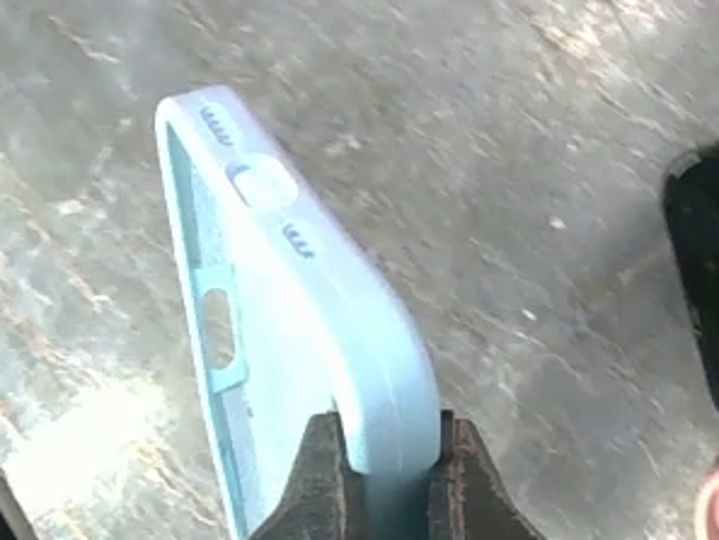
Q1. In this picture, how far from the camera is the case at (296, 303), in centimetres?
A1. The case at (296, 303) sits about 12.2 centimetres away.

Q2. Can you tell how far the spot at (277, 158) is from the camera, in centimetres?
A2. Roughly 14.1 centimetres.

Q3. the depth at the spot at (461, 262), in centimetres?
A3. Approximately 29.0 centimetres.

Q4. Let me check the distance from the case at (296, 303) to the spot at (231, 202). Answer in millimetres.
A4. About 21 millimetres, straight-line.

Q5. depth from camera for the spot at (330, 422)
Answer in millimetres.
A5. I'd say 128 millimetres.

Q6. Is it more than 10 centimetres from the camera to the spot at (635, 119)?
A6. Yes.

